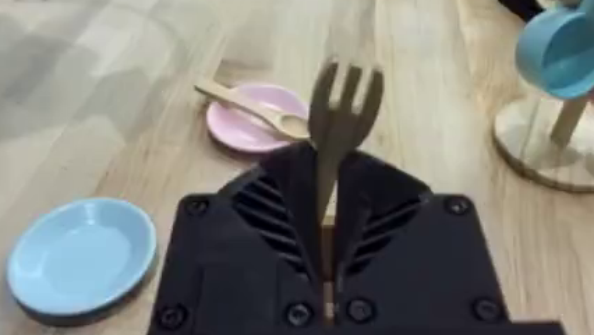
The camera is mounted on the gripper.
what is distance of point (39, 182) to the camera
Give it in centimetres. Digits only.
35.2

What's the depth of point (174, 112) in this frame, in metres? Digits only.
0.409

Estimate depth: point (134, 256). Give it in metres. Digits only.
0.305

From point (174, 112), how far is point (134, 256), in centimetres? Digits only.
14.1

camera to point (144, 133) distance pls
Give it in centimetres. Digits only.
39.0

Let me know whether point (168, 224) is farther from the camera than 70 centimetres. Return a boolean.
false

